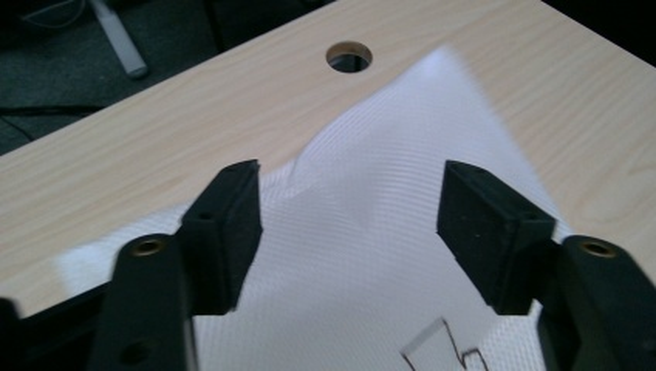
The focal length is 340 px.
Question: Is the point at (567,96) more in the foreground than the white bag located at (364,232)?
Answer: No.

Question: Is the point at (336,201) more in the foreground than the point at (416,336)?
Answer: No.

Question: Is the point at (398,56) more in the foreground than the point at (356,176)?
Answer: No.

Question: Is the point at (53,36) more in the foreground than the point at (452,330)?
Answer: No.

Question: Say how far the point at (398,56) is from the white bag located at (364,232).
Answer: Measured point to point, the point at (398,56) and the white bag located at (364,232) are 21.0 cm apart.

